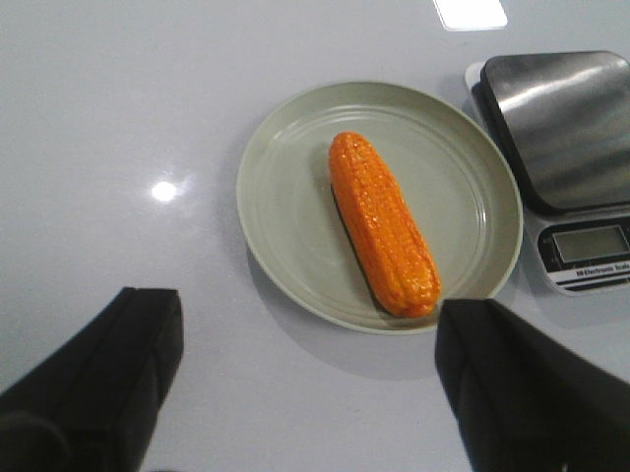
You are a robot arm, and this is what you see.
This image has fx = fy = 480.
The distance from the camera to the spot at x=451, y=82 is 0.422 metres.
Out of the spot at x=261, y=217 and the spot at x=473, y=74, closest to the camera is the spot at x=261, y=217.
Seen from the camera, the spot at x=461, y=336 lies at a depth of 0.095 metres.
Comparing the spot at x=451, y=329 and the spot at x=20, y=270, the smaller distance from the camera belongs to the spot at x=451, y=329.
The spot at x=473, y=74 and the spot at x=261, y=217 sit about 0.214 metres from each other.
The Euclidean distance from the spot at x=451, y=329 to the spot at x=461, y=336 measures 0.005 metres.
